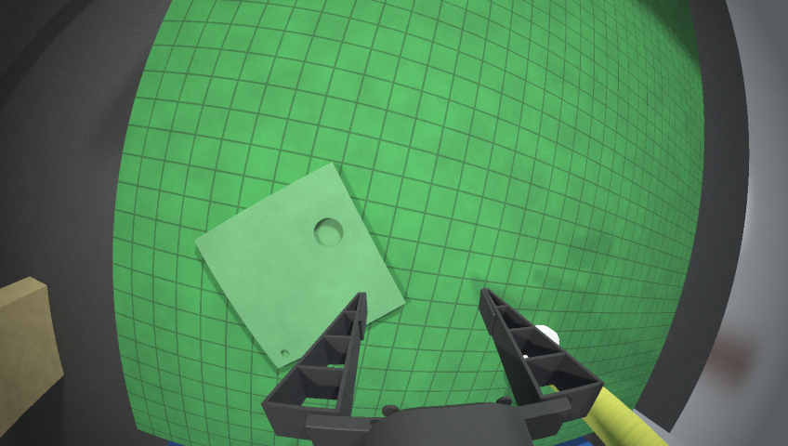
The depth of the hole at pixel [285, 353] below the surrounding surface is 4 mm.
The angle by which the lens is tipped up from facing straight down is 15 deg.
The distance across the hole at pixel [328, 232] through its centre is 32 mm.
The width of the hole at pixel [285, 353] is 11 mm.
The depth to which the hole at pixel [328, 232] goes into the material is 7 mm.
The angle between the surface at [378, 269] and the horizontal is 0 deg.
